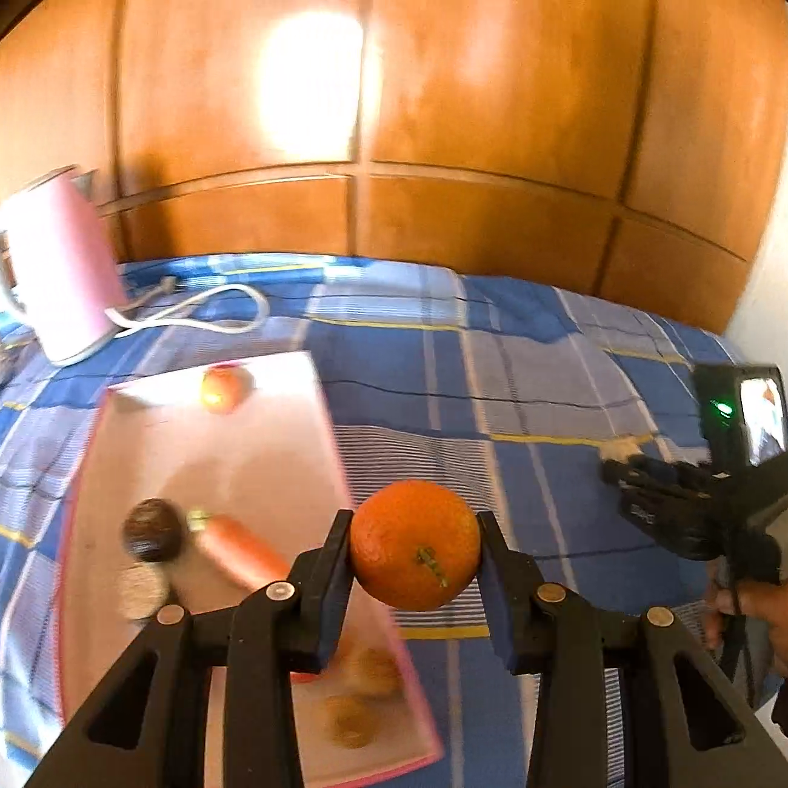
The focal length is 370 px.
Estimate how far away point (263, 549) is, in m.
0.178
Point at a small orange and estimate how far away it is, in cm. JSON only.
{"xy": [414, 537], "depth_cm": 9.3}
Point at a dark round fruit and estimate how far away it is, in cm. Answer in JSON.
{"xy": [151, 526], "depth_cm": 17.5}
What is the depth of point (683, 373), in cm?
41.3
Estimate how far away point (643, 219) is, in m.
0.451
